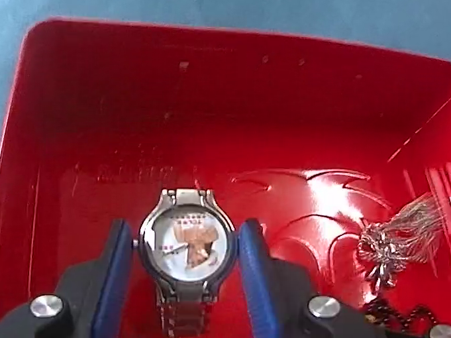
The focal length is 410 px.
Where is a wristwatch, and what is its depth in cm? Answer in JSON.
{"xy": [189, 246], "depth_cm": 11.5}
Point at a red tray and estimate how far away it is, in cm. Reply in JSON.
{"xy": [310, 138], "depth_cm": 24.2}
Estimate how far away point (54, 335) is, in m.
0.07
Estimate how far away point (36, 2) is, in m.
0.26
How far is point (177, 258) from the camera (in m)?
0.11
